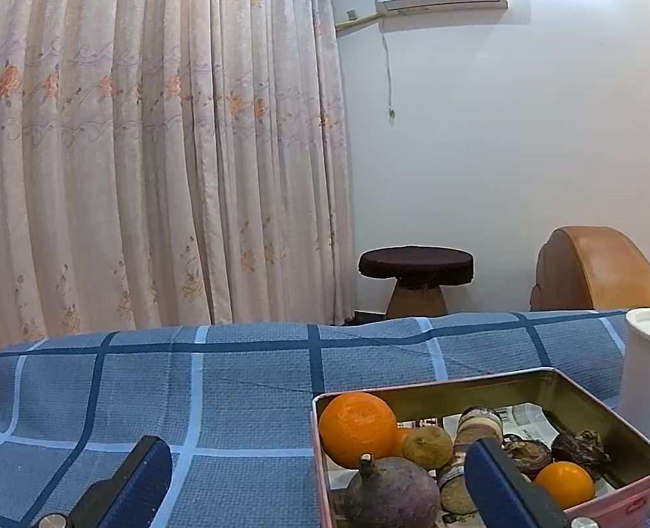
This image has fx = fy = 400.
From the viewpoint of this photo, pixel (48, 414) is 29.4cm away.
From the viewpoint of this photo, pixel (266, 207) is 187.6cm away.
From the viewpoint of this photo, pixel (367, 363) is 33.2cm away.
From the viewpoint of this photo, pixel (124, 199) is 118.7cm away.
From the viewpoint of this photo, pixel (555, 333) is 34.3cm away.
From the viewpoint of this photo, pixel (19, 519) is 17.3cm away.
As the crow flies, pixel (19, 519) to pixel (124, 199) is 116.9cm.
